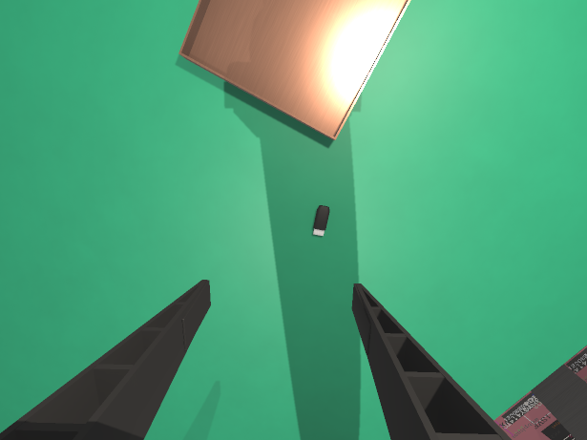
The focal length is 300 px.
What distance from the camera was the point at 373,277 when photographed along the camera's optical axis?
0.454m

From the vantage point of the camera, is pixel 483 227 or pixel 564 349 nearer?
pixel 483 227

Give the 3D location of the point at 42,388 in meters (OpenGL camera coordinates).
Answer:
(-0.436, -0.294, -0.528)

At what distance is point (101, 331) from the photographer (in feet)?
1.630

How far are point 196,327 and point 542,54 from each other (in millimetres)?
500

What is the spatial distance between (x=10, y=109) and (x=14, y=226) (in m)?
0.170

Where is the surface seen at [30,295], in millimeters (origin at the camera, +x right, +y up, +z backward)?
(-421, -121, -487)

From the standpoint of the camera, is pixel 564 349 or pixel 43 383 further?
pixel 43 383

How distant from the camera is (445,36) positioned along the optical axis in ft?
1.240

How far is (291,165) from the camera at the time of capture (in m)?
0.422

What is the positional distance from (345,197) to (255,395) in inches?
14.50

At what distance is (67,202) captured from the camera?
0.449 meters

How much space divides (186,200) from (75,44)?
24.3cm

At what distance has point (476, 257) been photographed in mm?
440

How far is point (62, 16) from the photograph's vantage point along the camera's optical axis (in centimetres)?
39.3

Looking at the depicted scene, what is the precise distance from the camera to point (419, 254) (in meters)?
0.443
